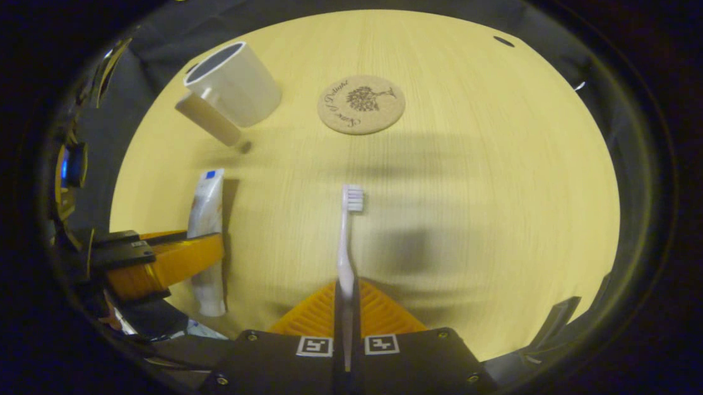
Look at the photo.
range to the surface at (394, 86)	19 centimetres
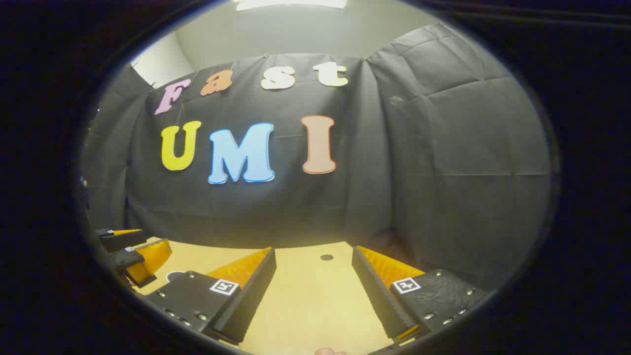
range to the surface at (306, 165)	69 centimetres
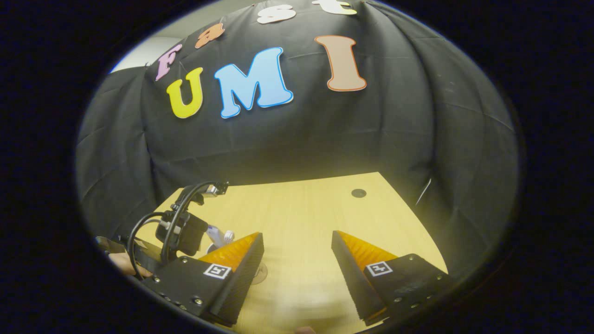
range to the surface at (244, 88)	49 centimetres
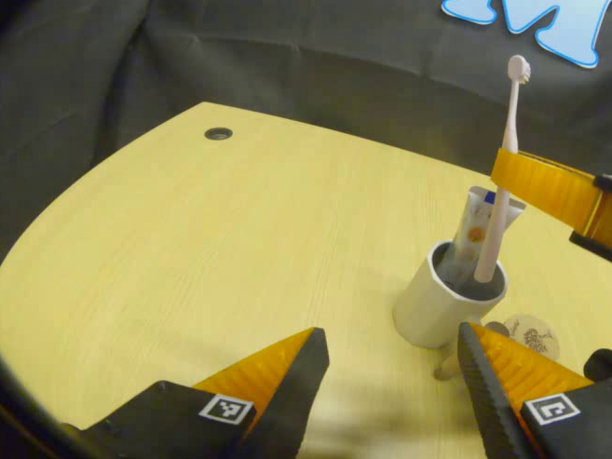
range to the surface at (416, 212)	46 centimetres
